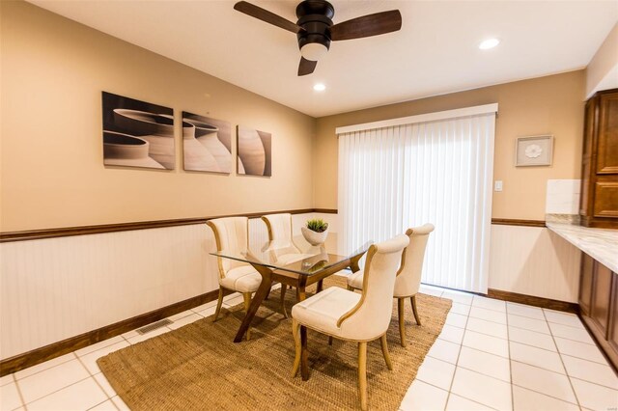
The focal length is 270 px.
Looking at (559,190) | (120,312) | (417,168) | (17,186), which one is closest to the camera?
(17,186)

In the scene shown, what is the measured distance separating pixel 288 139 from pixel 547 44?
3031 mm

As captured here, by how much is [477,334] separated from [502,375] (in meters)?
0.57

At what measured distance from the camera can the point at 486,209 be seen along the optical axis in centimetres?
322

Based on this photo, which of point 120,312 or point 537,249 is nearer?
point 120,312

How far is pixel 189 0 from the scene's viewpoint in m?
1.83

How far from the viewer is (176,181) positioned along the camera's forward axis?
2754 mm

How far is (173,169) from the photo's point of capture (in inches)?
107

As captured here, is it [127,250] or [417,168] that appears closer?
[127,250]

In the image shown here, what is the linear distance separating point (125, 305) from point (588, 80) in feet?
16.1

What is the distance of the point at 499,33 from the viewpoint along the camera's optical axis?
217cm

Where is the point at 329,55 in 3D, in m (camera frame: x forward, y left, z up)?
(2.55, -0.20, 1.42)

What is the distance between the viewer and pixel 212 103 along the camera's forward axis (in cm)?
306

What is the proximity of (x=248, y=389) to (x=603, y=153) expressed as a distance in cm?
365

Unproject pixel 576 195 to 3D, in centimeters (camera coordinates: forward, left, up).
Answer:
(285, -283, 11)

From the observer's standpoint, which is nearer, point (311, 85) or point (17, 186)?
point (17, 186)

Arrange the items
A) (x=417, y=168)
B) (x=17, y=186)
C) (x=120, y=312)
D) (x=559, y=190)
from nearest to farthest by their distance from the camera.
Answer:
(x=17, y=186), (x=120, y=312), (x=559, y=190), (x=417, y=168)

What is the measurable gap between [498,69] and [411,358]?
9.68 feet

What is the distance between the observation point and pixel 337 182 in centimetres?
452

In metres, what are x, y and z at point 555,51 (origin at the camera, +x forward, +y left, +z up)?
(2.44, -2.23, 1.39)

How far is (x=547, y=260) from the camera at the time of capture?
2973 mm

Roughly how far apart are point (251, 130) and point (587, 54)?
3.49 m

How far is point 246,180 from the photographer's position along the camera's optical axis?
3.51m
